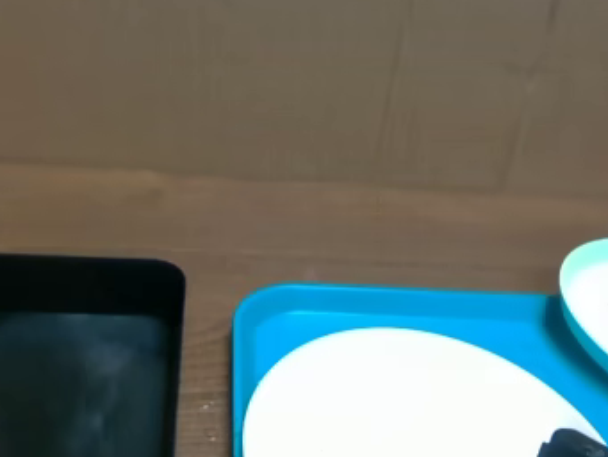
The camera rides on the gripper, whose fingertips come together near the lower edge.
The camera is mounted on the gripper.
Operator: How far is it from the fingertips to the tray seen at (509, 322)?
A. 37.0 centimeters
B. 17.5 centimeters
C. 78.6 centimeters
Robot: A
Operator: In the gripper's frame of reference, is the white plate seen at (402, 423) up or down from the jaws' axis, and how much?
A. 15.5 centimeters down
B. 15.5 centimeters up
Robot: A
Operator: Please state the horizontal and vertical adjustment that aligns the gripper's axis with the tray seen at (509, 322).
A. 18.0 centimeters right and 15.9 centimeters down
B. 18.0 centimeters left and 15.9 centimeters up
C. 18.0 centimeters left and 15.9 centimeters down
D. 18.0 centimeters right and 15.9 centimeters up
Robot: A
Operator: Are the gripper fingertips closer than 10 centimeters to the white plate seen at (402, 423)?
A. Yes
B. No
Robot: B
